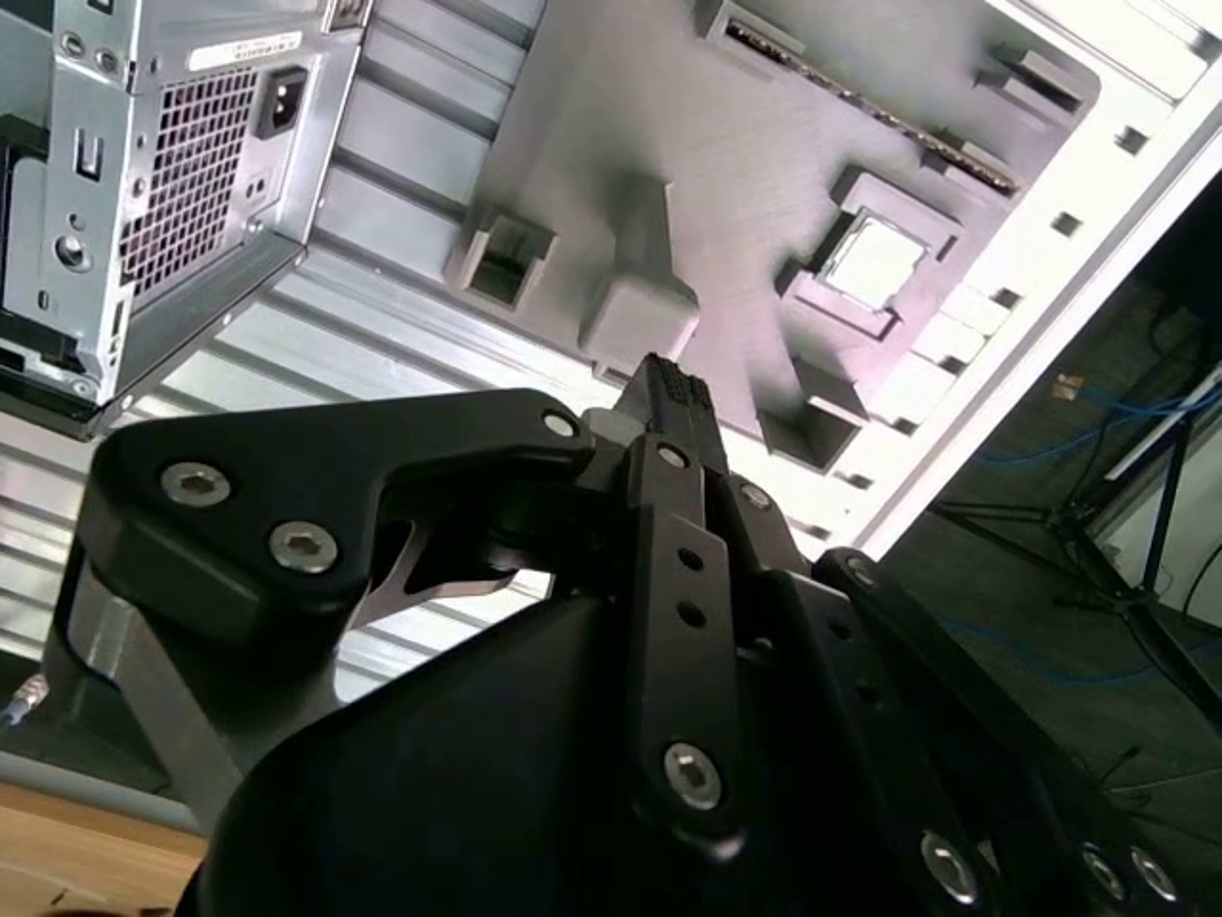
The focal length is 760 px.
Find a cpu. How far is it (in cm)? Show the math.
Pixel: (877, 260)
Edge pixels: (850, 294), (894, 228)
Span in pixels = sqrt((894 - 850)**2 + (294 - 228)**2) = 79 px
Real span ~ 3.3 cm
Depth = focal length * real span / span in pixels = 760 * 3.3 / 79 = 31.7 cm
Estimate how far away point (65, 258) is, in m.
0.188
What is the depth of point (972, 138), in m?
0.318
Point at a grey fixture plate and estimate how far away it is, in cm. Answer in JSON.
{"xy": [764, 134], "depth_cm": 32.0}
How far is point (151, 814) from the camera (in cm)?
87.6
